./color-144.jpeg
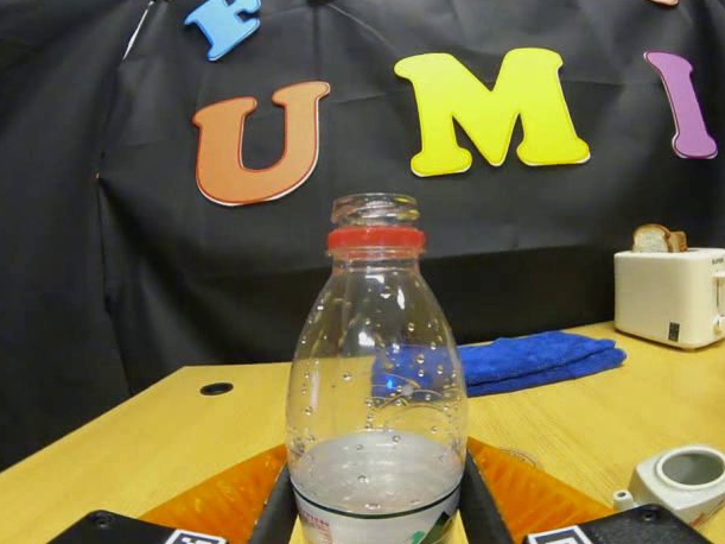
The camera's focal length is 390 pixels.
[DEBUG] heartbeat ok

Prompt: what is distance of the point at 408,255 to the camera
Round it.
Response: 4 in

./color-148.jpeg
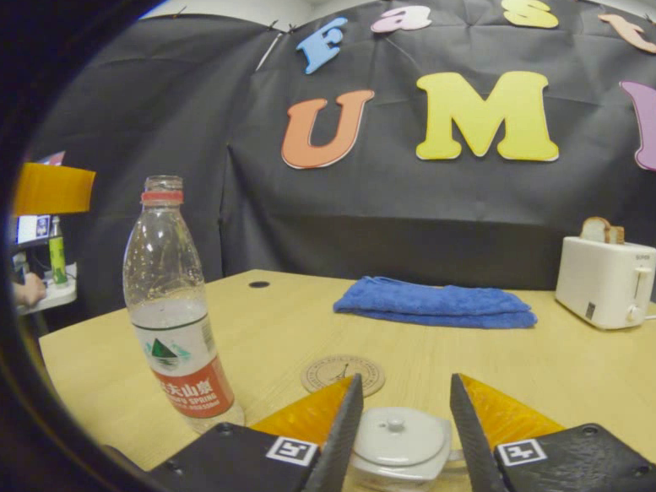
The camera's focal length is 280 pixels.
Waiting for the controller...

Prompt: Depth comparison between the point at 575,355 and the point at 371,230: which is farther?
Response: the point at 371,230

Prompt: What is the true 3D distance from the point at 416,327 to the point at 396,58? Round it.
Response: 34 in

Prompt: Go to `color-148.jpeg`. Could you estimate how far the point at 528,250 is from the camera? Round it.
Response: 19 in

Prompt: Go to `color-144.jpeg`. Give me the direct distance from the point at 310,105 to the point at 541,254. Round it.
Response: 20 in

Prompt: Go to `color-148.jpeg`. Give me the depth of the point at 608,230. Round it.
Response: 11 in

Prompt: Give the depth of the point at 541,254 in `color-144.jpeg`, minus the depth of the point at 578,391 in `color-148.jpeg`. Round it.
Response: 17 in

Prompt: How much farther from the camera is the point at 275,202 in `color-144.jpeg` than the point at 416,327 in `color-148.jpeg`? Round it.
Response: 9 in

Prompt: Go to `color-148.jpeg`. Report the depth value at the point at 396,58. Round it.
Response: 26 in

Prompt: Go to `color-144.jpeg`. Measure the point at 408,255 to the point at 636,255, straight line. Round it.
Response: 22 in

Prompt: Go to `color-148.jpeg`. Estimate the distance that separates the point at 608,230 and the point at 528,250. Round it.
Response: 8 in

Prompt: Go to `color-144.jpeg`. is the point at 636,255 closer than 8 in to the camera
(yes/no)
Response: no

